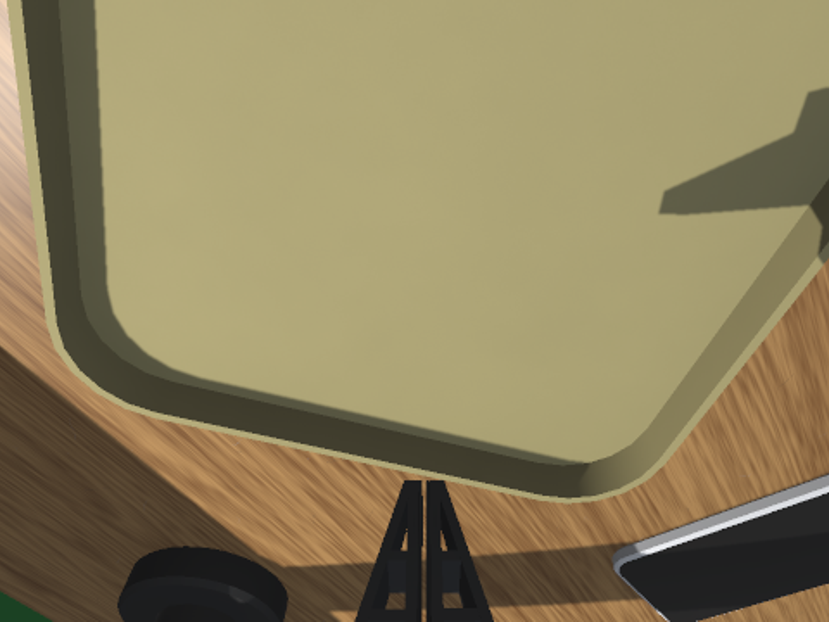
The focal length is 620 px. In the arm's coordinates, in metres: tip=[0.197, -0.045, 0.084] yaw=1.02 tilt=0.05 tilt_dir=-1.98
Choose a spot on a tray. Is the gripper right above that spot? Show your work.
Tray: at (458, 209)
Where the gripper would land: (437, 256)
Offset right in the image: about 0.007 m
Offset up in the image: about 0.018 m
Image right, in the arm's axes = (cos(yaw), sin(yaw)) = (cos(1.02), sin(1.02)) = (0.523, 0.852)
Image up, in the arm's axes = (-sin(yaw), cos(yaw)) = (-0.852, 0.523)
Move = offset right * image right + offset up * image up = 0.007 * (0.523, 0.852) + 0.018 * (-0.852, 0.523) = (-0.012, 0.015) m
New position = tip + move = (0.197, -0.045) + (-0.012, 0.015) = (0.185, -0.030) m
Distance to move = sqrt((-0.012)^2 + 0.015^2) = 0.019 m
Lined up (within 0.02 m)? 0.019 < 0.02, so yes
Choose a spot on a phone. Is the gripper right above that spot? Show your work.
Phone: at (810, 534)
Where the gripper would land: (437, 256)
Offset right in the image: about 0.176 m
Offset up in the image: about -0.143 m
Image right, in the arm's axes = (cos(yaw), sin(yaw)) = (cos(1.02), sin(1.02)) = (0.523, 0.852)
Image up, in the arm's axes = (-sin(yaw), cos(yaw)) = (-0.852, 0.523)
Move = offset right * image right + offset up * image up = 0.176 * (0.523, 0.852) + (-0.143) * (-0.852, 0.523) = (0.214, 0.075) m
New position = tip + move = (0.197, -0.045) + (0.214, 0.075) = (0.411, 0.030) m
Distance to move = sqrt(0.214^2 + 0.075^2) = 0.227 m
Lined up (within 0.02 m)? 0.227 >= 0.02, so no
